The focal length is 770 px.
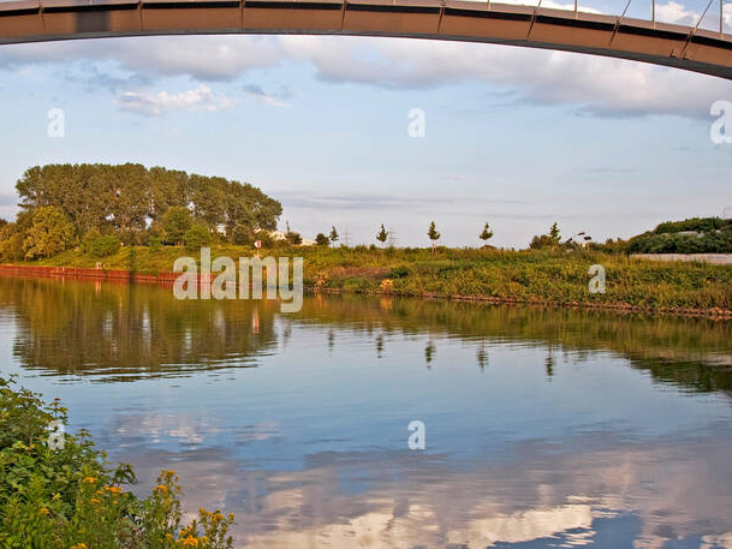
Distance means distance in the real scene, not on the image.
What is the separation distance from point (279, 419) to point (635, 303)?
4383cm

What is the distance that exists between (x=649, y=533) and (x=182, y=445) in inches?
294

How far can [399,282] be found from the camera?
70.5m

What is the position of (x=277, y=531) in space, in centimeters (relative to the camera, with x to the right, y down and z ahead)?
(-115, 330, 959)

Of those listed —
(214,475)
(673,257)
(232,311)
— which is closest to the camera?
(214,475)

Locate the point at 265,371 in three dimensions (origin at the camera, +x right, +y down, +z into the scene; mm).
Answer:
(-3063, 2924, 22694)

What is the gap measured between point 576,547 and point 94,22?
65.9ft

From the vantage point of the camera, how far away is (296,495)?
11.1 m

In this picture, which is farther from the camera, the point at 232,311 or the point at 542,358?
the point at 232,311

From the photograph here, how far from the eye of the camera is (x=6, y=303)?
153ft

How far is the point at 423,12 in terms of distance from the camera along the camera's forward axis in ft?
76.8

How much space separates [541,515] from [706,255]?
6088cm

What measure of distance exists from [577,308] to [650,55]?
32.3m

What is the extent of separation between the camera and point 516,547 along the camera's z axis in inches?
389

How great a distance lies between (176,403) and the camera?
17001 millimetres

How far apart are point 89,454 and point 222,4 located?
56.9ft

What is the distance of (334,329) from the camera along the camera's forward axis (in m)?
36.9

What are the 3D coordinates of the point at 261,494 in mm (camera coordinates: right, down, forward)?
(-1541, 3223, 10970)

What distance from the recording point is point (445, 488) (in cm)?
1209

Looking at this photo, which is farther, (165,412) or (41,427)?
(165,412)

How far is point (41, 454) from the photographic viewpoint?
8237 millimetres

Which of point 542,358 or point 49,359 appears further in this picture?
point 542,358

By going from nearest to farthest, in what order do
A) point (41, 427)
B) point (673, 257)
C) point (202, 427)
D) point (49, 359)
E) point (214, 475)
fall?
point (41, 427)
point (214, 475)
point (202, 427)
point (49, 359)
point (673, 257)
